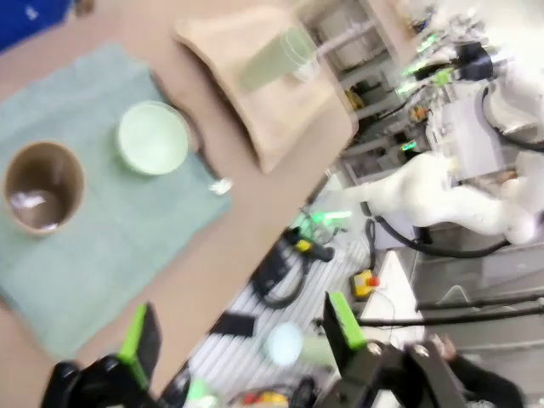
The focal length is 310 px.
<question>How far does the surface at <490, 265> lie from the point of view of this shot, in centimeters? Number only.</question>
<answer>290</answer>
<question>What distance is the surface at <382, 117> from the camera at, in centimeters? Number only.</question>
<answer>246</answer>
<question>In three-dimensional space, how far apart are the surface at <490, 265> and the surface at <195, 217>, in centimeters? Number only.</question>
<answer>370</answer>
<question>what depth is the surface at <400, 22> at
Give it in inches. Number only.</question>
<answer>85</answer>
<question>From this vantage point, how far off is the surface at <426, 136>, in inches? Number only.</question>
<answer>84</answer>
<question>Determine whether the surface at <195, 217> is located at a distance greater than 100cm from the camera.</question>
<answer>no</answer>
